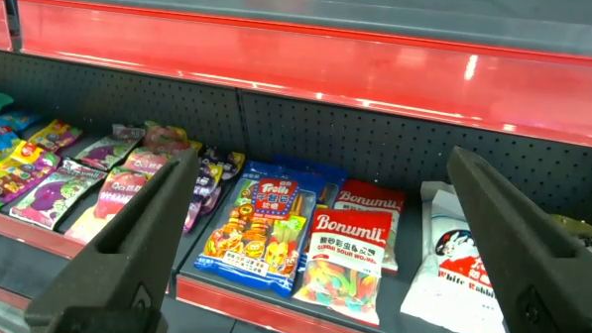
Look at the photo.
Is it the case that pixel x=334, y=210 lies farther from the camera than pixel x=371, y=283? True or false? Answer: true
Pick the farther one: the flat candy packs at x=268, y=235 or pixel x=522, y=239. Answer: flat candy packs at x=268, y=235
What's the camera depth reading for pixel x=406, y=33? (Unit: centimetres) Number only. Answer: 17.3
